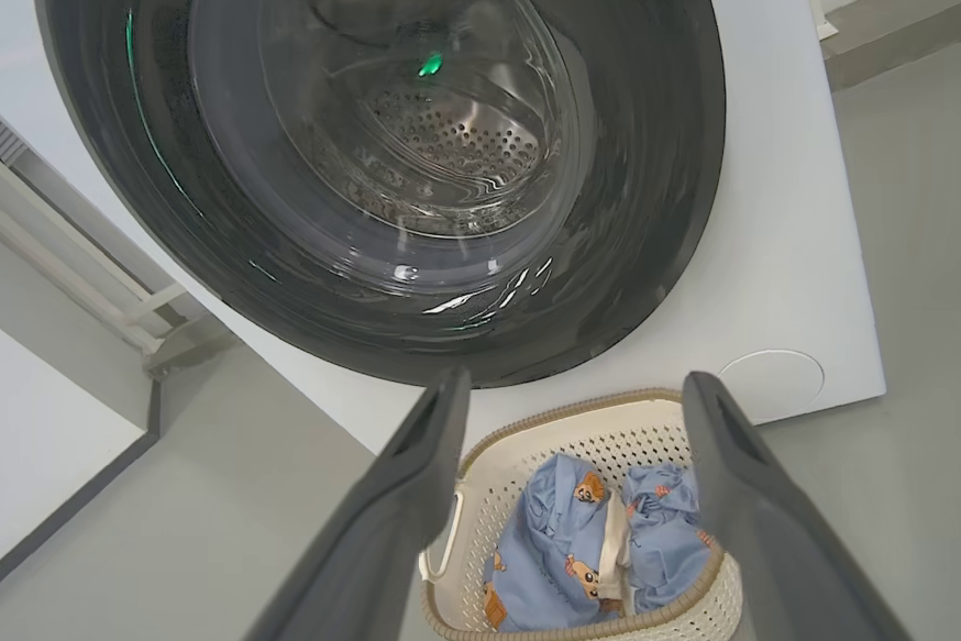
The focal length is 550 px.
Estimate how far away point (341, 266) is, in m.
0.482
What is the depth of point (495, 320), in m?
0.466
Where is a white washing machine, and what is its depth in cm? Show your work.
Location: (444, 120)
Endpoints: (65, 176), (844, 176)
Size in pixels = 844 − 65 = 779 px
Real size ≈ 61.8 cm
Distance = focal length × real size ÷ size in pixels = 550 × 61.8 ÷ 779 = 43.6 cm
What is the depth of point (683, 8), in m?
0.287
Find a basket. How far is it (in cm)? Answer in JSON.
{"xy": [620, 431], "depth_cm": 55.3}
